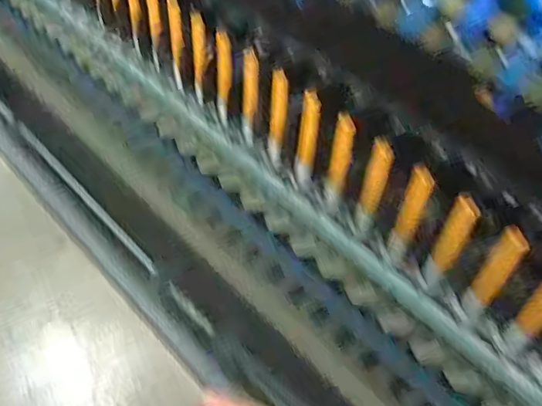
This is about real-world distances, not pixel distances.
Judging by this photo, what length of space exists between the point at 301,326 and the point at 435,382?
331 millimetres

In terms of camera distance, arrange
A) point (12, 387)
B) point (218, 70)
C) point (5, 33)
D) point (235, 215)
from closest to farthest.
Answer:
1. point (218, 70)
2. point (235, 215)
3. point (12, 387)
4. point (5, 33)

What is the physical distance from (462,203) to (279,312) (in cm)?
57.3

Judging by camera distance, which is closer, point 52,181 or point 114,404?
point 114,404

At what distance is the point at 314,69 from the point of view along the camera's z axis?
0.850m

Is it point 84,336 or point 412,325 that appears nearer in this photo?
point 412,325

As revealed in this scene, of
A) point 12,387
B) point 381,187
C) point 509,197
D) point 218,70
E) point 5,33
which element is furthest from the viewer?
point 5,33

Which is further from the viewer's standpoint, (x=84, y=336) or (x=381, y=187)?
(x=84, y=336)

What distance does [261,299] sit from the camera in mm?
1195

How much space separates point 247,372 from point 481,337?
76.4cm

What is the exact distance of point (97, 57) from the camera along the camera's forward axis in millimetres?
1240

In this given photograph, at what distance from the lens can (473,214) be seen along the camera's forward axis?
68.5cm

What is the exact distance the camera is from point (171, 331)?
57.57 inches

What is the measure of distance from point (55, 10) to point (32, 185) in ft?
2.299

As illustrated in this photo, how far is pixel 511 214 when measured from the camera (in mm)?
675

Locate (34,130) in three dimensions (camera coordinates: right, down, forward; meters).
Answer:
(-0.810, -0.247, 1.863)

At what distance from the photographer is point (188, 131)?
1098 mm

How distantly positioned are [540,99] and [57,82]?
1.295 meters

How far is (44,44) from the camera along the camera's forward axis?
1.424 meters

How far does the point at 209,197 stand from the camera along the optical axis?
45.10 inches

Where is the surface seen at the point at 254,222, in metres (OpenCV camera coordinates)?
(-0.032, 0.039, 1.065)

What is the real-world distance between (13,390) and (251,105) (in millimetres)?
1042

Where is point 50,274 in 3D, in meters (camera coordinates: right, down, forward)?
(-0.669, 0.217, 1.651)
